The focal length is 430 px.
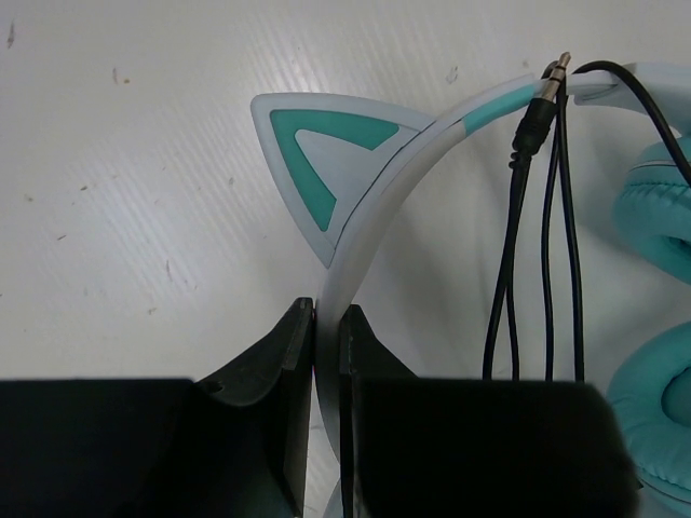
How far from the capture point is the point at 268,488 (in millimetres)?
69

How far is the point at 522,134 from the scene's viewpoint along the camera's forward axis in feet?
0.395

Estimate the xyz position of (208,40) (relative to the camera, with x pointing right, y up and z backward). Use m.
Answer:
(-0.062, 0.101, -0.191)

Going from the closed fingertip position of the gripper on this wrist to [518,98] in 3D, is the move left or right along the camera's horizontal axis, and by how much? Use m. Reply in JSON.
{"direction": "right", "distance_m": 0.055}

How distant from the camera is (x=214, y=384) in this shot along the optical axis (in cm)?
7.4

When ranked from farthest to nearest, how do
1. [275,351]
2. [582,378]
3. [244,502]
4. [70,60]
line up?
[582,378], [70,60], [275,351], [244,502]

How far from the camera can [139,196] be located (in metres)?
0.207

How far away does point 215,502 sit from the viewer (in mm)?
50

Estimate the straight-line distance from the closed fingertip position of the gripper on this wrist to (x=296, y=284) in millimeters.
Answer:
71

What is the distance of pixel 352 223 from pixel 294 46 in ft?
0.379

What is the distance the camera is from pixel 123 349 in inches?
8.86

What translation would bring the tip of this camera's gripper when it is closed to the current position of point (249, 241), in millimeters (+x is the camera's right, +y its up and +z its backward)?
(-42, 28, -63)

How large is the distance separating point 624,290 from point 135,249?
25.2cm

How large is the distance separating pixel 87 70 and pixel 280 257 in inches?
4.86

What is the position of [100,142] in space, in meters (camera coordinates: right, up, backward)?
(-0.117, 0.057, -0.201)

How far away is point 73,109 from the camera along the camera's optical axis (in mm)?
197

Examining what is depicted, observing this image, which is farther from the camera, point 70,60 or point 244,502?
point 70,60

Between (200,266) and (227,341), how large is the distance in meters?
0.043

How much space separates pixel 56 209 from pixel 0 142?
0.039 metres

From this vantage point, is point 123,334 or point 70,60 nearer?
point 70,60

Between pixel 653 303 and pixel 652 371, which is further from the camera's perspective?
pixel 653 303

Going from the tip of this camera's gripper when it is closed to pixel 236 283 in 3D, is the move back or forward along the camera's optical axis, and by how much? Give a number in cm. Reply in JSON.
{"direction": "forward", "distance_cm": 6.8}

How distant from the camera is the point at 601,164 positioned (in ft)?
0.670

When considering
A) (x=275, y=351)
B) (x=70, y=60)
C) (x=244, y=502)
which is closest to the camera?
(x=244, y=502)

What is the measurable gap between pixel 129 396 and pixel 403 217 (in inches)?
7.29

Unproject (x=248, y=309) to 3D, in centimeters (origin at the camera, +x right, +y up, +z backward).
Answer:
(-5.0, -2.4, -22.0)

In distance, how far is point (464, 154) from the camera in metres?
0.203
